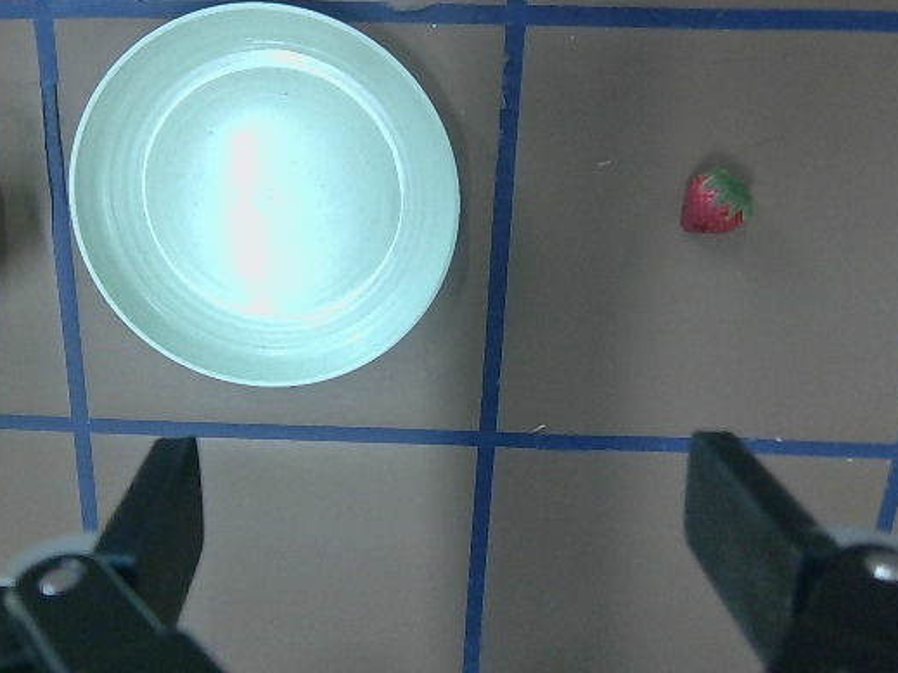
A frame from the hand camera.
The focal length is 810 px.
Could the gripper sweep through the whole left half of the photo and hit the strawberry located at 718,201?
no
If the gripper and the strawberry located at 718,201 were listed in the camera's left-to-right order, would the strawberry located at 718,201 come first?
no
